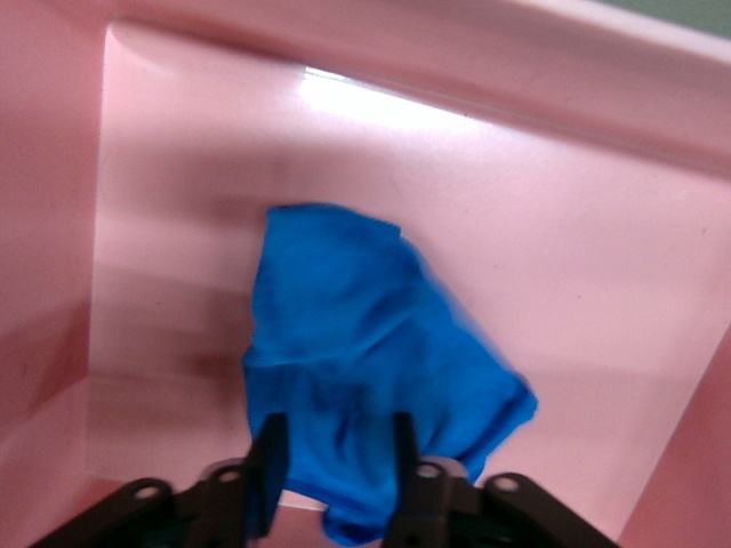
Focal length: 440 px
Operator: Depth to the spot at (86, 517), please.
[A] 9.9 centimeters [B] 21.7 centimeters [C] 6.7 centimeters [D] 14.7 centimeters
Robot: [A]
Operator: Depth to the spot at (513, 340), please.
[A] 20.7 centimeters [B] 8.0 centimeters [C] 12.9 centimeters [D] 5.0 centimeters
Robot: [A]
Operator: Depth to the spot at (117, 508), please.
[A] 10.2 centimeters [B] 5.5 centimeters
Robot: [A]
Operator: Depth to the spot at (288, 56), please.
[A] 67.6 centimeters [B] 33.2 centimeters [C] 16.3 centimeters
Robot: [C]
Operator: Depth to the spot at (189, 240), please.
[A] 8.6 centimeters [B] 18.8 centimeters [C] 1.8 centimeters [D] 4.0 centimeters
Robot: [B]
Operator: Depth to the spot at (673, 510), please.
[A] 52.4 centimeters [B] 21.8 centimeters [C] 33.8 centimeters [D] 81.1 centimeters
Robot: [B]
